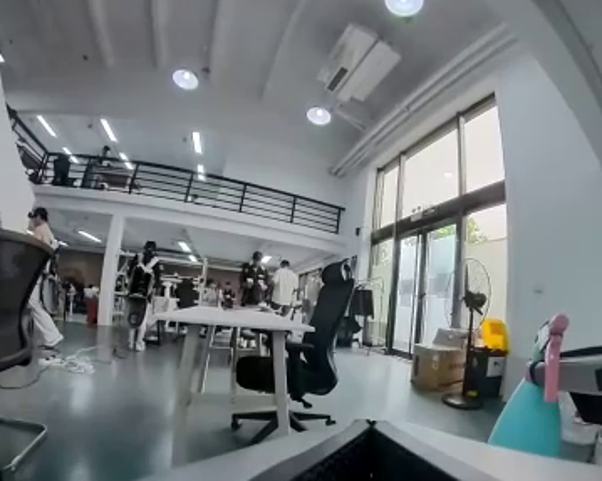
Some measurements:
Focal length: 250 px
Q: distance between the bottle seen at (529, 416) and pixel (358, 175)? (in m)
6.766 metres
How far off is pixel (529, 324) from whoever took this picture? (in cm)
174.4 centimetres
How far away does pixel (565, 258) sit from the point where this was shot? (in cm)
158.3 centimetres
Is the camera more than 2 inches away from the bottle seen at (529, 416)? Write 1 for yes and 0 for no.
1
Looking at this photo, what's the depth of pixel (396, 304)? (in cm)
435.8 centimetres
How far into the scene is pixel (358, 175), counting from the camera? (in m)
6.513 metres
